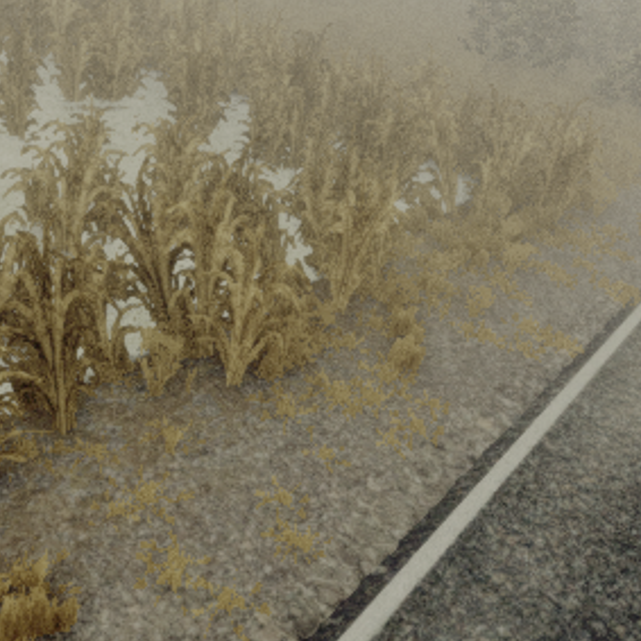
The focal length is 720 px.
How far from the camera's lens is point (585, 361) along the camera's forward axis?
920 centimetres

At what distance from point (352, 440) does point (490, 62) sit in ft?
67.8

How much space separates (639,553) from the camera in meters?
6.40

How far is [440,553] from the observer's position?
5945mm

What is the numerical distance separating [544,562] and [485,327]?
4026 mm

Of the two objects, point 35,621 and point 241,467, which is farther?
point 241,467

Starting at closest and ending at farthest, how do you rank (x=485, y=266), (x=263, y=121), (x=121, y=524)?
1. (x=121, y=524)
2. (x=485, y=266)
3. (x=263, y=121)

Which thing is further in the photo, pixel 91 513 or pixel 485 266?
pixel 485 266

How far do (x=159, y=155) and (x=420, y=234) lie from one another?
4.38 m

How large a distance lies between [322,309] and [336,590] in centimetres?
329

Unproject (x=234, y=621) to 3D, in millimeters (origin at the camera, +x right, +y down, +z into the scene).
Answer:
(-608, 2131, 5179)

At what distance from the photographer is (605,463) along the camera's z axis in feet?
24.3

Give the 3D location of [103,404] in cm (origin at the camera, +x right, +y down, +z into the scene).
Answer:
(-200, 77, 671)

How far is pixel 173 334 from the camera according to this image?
7.42m

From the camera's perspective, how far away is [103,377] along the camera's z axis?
6.98 metres

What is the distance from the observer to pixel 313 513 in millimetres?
6196

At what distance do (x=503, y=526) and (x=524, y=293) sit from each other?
5.10 m

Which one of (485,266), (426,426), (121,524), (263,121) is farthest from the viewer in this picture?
(263,121)

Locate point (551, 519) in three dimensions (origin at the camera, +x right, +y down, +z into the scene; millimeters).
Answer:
(2076, 1786, 6542)

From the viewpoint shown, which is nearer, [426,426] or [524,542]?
[524,542]

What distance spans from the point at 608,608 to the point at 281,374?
11.6 ft

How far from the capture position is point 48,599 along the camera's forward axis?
4.99 m

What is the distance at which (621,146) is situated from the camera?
18428mm
